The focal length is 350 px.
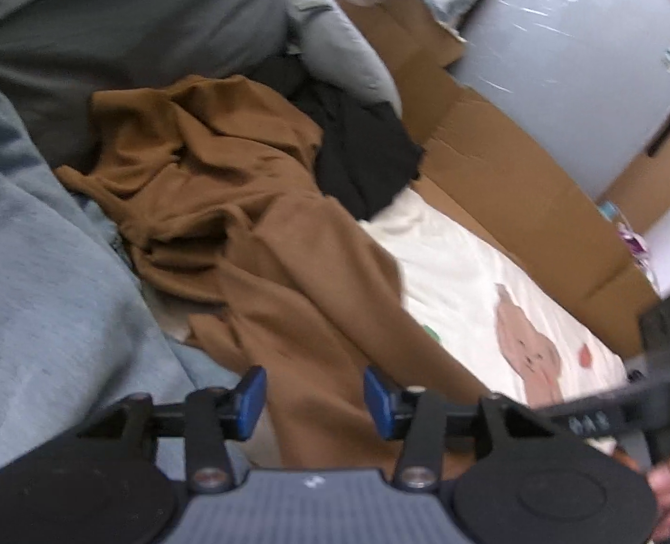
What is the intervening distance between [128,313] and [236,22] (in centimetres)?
32.3

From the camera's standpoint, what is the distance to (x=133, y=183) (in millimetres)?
268

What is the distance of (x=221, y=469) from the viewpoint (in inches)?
2.27

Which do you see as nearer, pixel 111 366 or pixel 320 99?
pixel 111 366

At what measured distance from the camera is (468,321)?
440 millimetres

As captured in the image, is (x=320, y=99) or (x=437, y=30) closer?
(x=320, y=99)

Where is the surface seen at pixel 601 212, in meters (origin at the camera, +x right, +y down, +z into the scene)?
(0.521, -0.121, 0.533)

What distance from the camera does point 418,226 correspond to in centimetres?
47.9

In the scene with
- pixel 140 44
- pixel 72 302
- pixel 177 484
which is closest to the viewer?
pixel 177 484

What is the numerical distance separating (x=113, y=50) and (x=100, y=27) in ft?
0.094

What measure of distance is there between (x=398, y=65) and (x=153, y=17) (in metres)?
0.492

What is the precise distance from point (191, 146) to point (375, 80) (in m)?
0.260

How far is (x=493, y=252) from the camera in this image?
59.0 cm

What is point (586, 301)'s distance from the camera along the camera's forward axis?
0.597 metres

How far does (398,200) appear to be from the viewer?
0.497 m

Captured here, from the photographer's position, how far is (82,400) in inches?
4.94

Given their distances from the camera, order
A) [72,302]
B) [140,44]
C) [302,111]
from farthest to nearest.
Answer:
[302,111] → [140,44] → [72,302]

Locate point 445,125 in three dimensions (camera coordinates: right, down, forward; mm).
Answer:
(226, -297, 646)

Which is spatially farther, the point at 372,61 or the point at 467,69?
the point at 467,69

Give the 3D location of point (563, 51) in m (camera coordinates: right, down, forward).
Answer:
(0.452, -0.432, 0.476)

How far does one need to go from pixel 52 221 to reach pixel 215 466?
0.615ft

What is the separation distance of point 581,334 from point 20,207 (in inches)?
34.51

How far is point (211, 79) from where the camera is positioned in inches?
11.97
